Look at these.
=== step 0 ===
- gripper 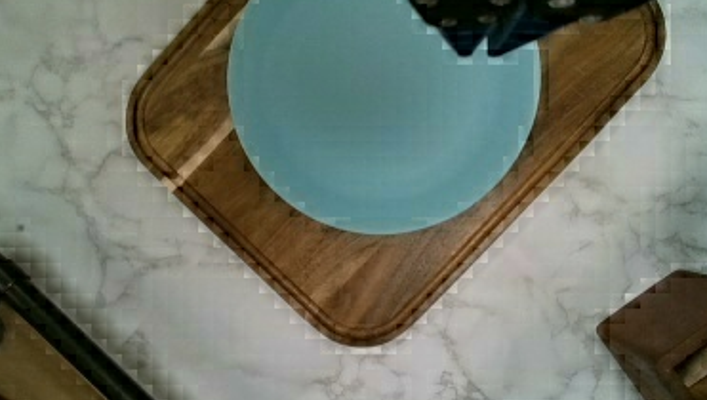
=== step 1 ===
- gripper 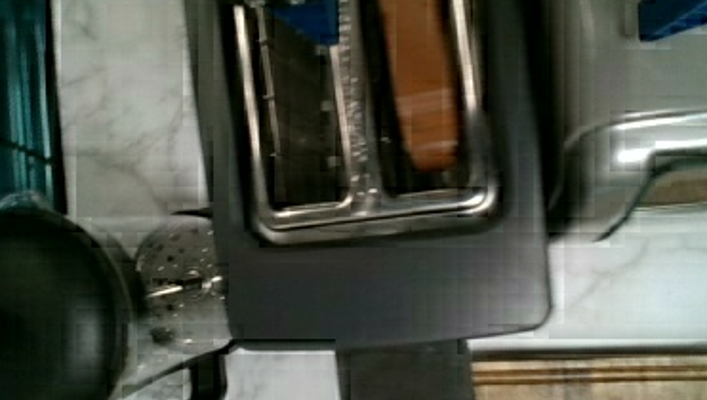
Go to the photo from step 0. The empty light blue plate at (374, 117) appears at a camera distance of 49 cm.
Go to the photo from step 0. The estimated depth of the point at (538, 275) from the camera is 50 cm.
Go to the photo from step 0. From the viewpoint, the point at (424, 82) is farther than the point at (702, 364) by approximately 8 cm.
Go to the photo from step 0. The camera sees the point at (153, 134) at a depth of 51 cm.
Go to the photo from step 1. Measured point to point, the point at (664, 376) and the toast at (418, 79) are 30 cm apart.
